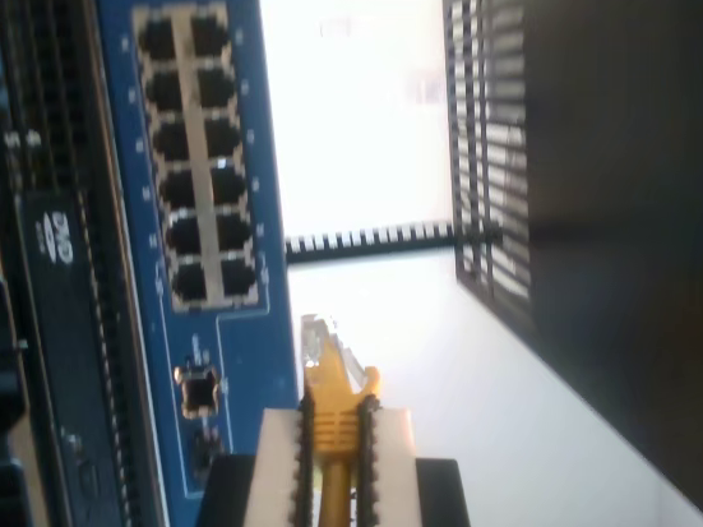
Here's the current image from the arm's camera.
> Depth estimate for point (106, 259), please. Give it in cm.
22cm
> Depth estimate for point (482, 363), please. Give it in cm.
341cm
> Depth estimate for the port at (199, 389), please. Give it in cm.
24cm
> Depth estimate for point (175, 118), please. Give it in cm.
22cm
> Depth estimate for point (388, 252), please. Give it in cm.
107cm
